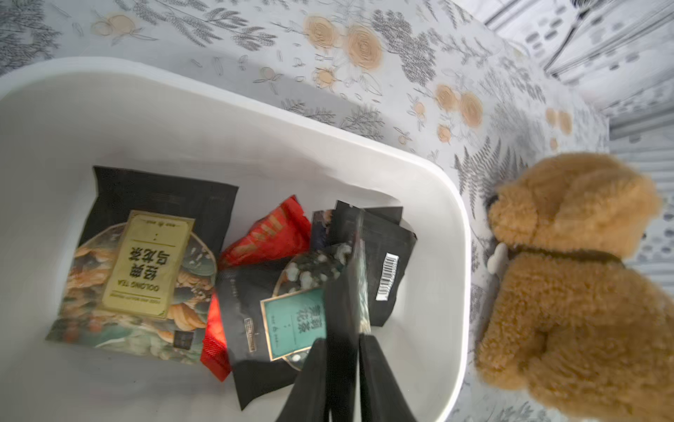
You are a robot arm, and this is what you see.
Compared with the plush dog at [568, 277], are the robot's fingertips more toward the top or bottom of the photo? bottom
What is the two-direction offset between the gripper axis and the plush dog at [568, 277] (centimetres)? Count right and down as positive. [20.6, 5.8]
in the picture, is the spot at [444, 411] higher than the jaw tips no
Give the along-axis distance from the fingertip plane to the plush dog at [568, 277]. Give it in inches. 4.1
